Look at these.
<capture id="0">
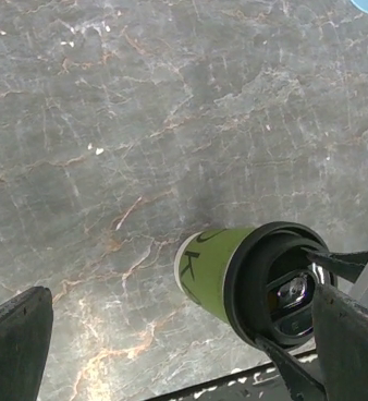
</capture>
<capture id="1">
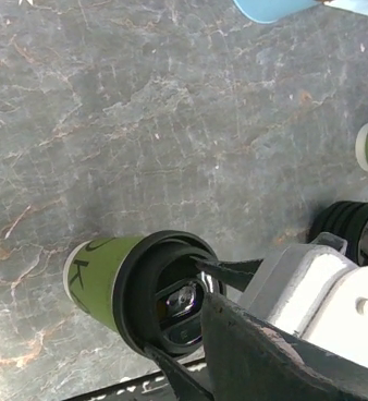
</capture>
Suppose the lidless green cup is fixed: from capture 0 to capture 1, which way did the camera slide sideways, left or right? right
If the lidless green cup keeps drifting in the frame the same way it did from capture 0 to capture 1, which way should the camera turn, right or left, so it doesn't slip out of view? left
